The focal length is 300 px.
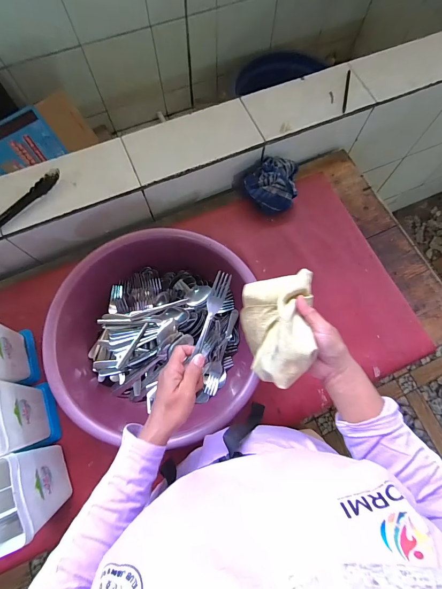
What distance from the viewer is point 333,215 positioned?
748mm

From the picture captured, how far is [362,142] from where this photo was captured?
1.089 m

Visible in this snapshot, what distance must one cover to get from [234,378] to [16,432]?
14.86 inches

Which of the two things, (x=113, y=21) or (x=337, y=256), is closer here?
(x=337, y=256)

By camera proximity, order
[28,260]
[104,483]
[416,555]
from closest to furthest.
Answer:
[416,555] → [104,483] → [28,260]

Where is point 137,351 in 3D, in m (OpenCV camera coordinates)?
(-0.168, 0.114, 0.599)

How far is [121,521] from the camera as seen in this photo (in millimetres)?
324

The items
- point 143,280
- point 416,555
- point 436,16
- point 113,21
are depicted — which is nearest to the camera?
point 416,555

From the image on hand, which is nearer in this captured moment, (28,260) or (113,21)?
(28,260)

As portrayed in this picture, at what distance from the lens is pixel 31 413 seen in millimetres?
544

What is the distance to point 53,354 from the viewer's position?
1.725 ft

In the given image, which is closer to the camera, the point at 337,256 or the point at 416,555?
the point at 416,555

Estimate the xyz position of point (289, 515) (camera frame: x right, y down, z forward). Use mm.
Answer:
(57, 186, 251)

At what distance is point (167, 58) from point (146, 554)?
5.865 ft

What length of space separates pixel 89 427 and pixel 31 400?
15.0 centimetres

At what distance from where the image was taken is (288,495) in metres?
0.269

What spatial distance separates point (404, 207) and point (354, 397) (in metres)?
1.454

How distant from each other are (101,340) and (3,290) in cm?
30.7

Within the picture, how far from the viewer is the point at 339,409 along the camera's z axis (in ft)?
1.279

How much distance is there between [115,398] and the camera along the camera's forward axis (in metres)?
0.592

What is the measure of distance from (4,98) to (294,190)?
134.6cm

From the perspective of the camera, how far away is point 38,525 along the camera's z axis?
439 millimetres

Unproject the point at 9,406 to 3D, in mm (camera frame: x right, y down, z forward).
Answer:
(-345, 183, 488)
